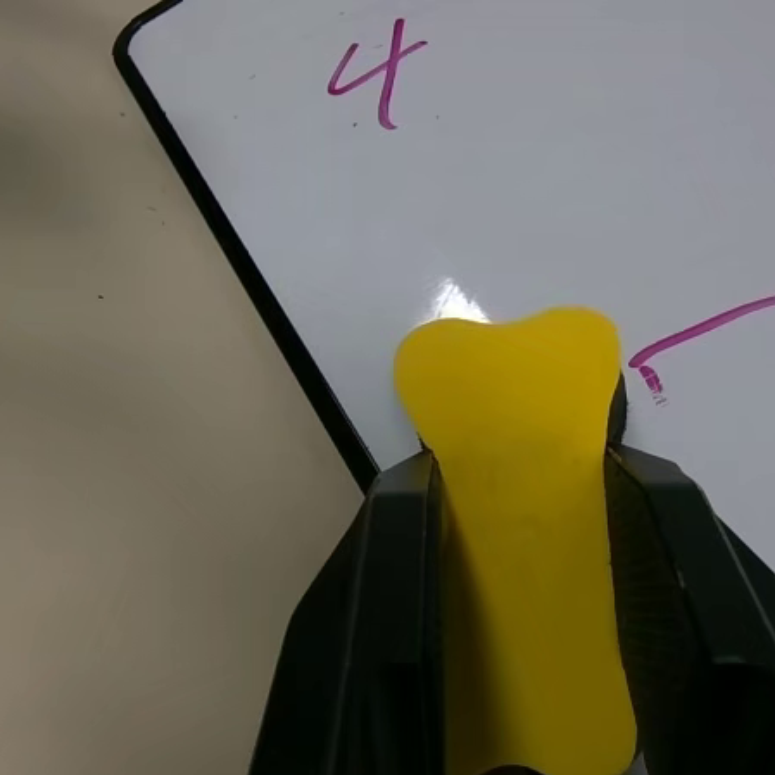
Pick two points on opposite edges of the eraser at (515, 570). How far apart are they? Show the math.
Real size ≈ 6.0 cm
Edge pixels: (505, 324), (524, 765)
Size in the image = √((524 - 505)² + (765 - 324)²) = 441 px
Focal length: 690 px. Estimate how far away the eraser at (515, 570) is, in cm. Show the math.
Depth = focal length · real size / size in the image = 690 · 6.0 / 441 = 9.4 cm
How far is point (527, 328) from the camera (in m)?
0.102
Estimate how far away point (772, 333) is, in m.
0.120
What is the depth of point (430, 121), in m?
0.154
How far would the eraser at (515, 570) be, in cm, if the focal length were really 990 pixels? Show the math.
Depth = focal length · real size / size in the image = 990 · 6.0 / 441 = 13.5 cm
